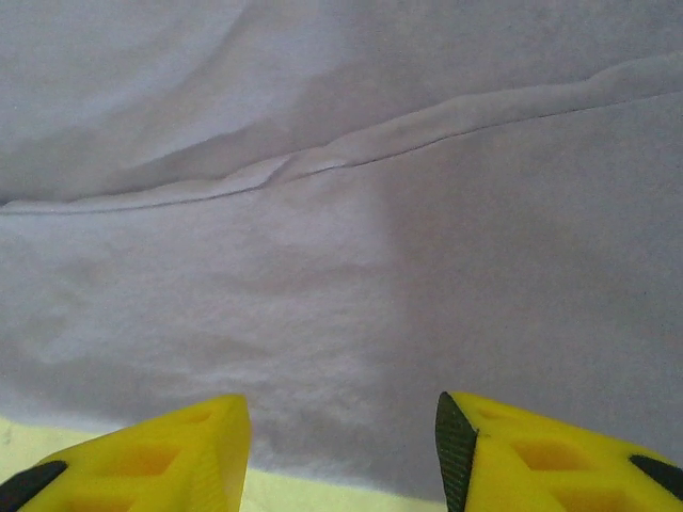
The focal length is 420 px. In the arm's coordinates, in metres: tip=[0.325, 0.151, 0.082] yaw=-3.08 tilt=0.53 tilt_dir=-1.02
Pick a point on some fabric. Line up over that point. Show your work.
Fabric: at (480, 242)
Going straight down, the gripper lands at: (391, 349)
Error right in the image: about 0.033 m
Error up in the image: about 0.040 m
Image right, in the arm's axes = (cos(yaw), sin(yaw)) = (cos(-3.08), sin(-3.08)) = (-0.998, -0.062)
Image up, in the arm's axes = (-sin(yaw), cos(yaw)) = (0.062, -0.998)
Move = error right * image right + error up * image up = 0.033 * (-0.998, -0.062) + 0.040 * (0.062, -0.998) = (-0.030, -0.042) m
Goal = tip + move = (0.325, 0.151) + (-0.030, -0.042) = (0.295, 0.109) m
Length of the move = sqrt((-0.030)^2 + (-0.042)^2) = 0.052 m
Lined up before the move (within 0.02 m)? 0.052 >= 0.02, so no
